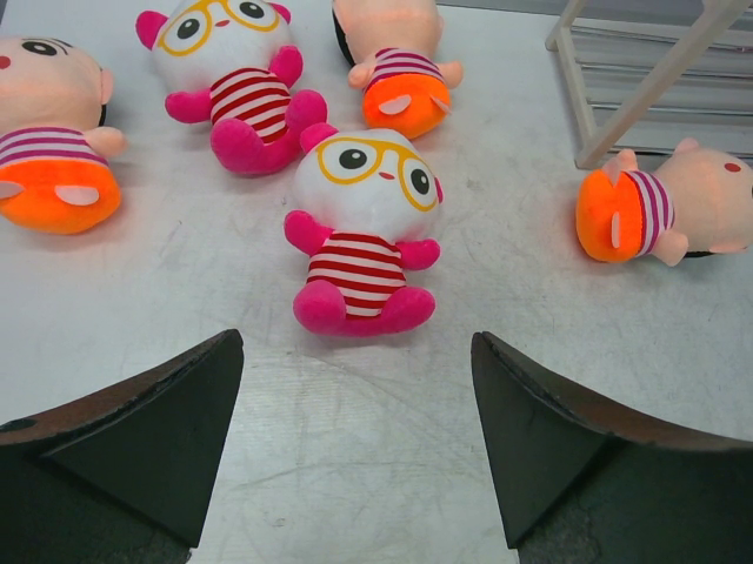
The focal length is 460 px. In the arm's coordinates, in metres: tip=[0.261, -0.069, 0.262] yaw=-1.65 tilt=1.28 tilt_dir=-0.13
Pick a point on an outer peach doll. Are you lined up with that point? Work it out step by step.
Outer peach doll: pixel (47, 141)
Going straight down, the gripper lands at: (326, 422)
Error right in the picture ≈ -0.229 m
Error up in the picture ≈ 0.197 m
Picture right, in the arm's axes = (cos(yaw), sin(yaw)) = (cos(-1.65), sin(-1.65)) = (-0.079, -0.997)
Picture up, in the arm's axes = (-sin(yaw), cos(yaw)) = (0.997, -0.079)
Move = error right * picture right + error up * picture up = -0.229 * (-0.079, -0.997) + 0.197 * (0.997, -0.079) = (0.214, 0.213) m
New position = tip + move = (0.261, -0.069) + (0.214, 0.213) = (0.475, 0.144) m
Length of the move = sqrt(0.214^2 + 0.213^2) = 0.302 m
Lined up (within 0.02 m)? 0.302 >= 0.02, so no
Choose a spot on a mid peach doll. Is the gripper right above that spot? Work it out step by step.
Mid peach doll: pixel (394, 71)
Going straight down, the gripper lands at: (326, 422)
Error right in the picture ≈ 0.045 m
Error up in the picture ≈ 0.308 m
Picture right, in the arm's axes = (cos(yaw), sin(yaw)) = (cos(-1.65), sin(-1.65)) = (-0.079, -0.997)
Picture up, in the arm's axes = (-sin(yaw), cos(yaw)) = (0.997, -0.079)
Move = error right * picture right + error up * picture up = 0.045 * (-0.079, -0.997) + 0.308 * (0.997, -0.079) = (0.304, -0.069) m
New position = tip + move = (0.261, -0.069) + (0.304, -0.069) = (0.565, -0.138) m
Length of the move = sqrt(0.304^2 + (-0.069)^2) = 0.312 m
Lined up (within 0.02 m)? 0.312 >= 0.02, so no
